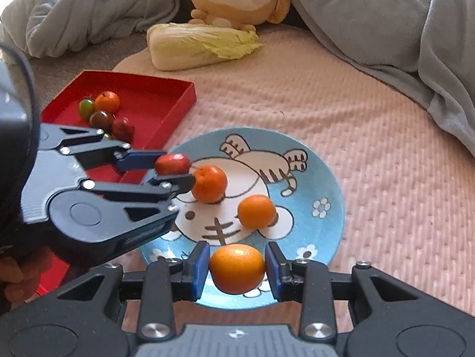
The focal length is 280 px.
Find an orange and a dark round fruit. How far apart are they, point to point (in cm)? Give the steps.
Orange: at (237, 266), depth ~ 13.0 cm
Dark round fruit: at (101, 119), depth ~ 33.8 cm
Offset across the image ~ 22.4 cm
Depth offset = 33.8 - 13.0 = 20.8 cm
Total distance = sqrt(offset across the image**2 + depth offset**2) = sqrt(22.4**2 + 20.8**2) = 30.6 cm
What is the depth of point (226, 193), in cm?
29.8
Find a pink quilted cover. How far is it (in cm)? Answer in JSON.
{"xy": [432, 221], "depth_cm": 25.1}
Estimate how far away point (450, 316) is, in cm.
5.0
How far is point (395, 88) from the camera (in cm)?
37.9
